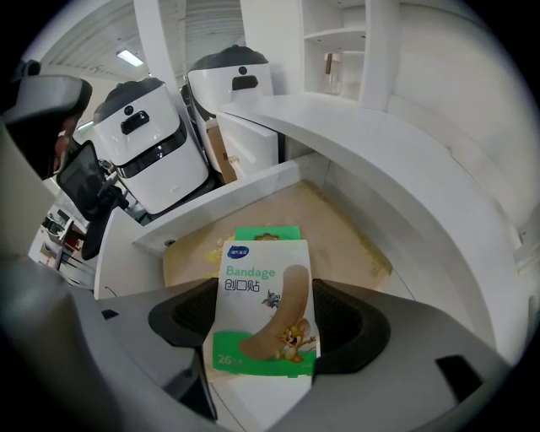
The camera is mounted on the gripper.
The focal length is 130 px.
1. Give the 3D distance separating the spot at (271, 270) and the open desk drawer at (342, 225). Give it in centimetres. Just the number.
9.7
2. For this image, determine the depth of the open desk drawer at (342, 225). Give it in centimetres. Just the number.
13.0
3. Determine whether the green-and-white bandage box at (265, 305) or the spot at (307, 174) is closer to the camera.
green-and-white bandage box at (265, 305)
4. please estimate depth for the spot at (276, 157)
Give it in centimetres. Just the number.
16.1
